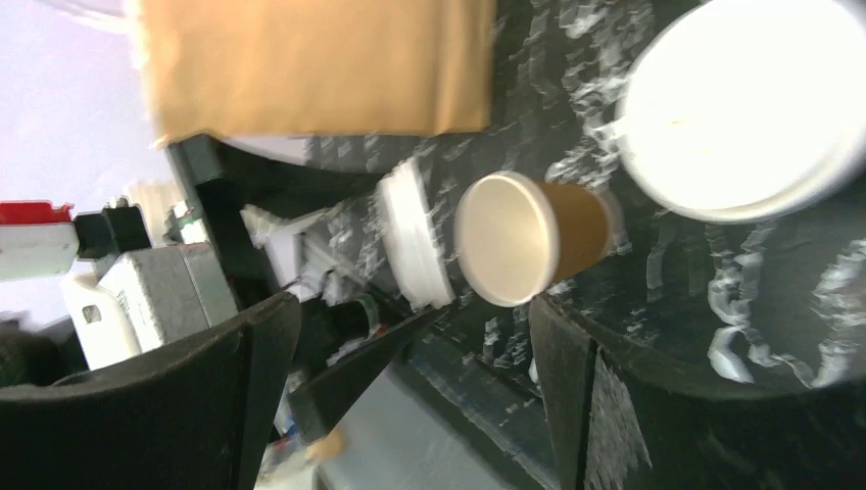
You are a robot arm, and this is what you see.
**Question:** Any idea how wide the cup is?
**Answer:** 10.7 centimetres

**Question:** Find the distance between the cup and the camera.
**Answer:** 26.7 centimetres

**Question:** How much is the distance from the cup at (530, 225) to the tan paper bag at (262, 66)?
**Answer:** 20.3 centimetres

